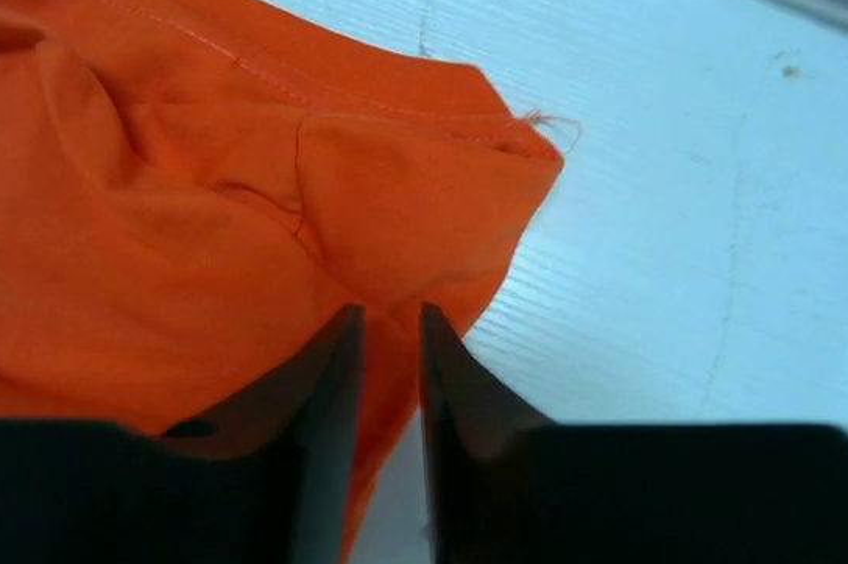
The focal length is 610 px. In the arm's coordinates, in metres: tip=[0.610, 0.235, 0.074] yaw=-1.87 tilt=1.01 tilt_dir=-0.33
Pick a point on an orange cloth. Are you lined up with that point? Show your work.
Orange cloth: at (169, 172)
Where the gripper would land if it went straight down: (390, 321)
Offset right in the picture ≈ -0.070 m
Offset up in the picture ≈ 0.044 m
Picture right, in the arm's axes = (cos(yaw), sin(yaw)) = (cos(-1.87), sin(-1.87)) = (-0.295, -0.956)
Picture up, in the arm's axes = (-sin(yaw), cos(yaw)) = (0.956, -0.295)
Move = offset right · picture right + offset up · picture up = -0.070 · (-0.295, -0.956) + 0.044 · (0.956, -0.295) = (0.063, 0.054) m
Goal = tip + move = (0.610, 0.235) + (0.063, 0.054) = (0.673, 0.289) m
Distance to move = √(0.063² + 0.054²) = 0.083 m
Lined up (within 0.02 m)? 0.083 ≥ 0.02, so no
